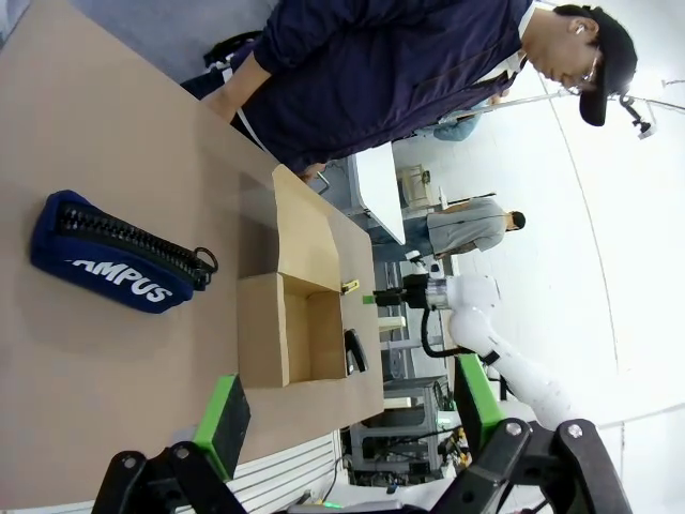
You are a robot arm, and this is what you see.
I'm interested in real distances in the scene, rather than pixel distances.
The vector from pixel (673, 308) to pixel (358, 493) has a length of 3.89 meters.
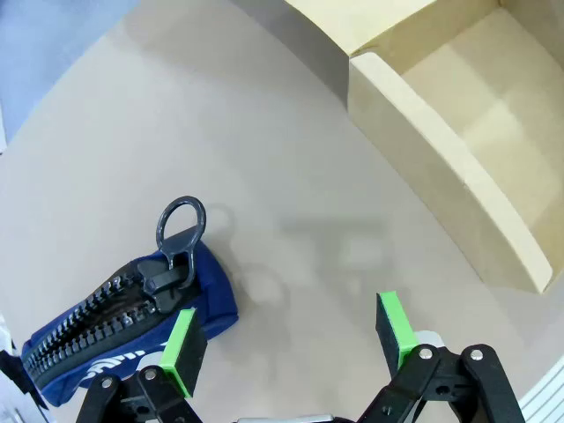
The vector from pixel (70, 152) to pixel (323, 240) has a length of 0.29 meters.
